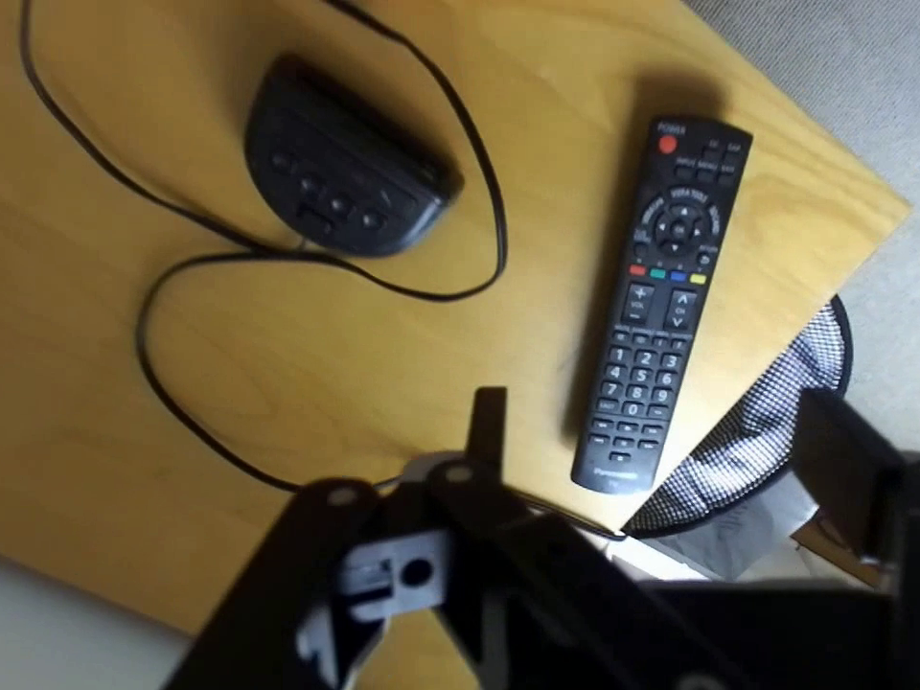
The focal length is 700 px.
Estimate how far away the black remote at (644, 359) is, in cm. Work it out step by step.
True span ~ 21.3 cm
Endpoints: (610, 495), (705, 118)
Span in pixels = sqrt((705 - 610)**2 + (495 - 118)**2) = 389 px
Depth = focal length * true span / span in pixels = 700 * 21.3 / 389 = 38.3 cm
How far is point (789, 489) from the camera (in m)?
1.030
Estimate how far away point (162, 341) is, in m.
0.384
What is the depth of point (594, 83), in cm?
34.2
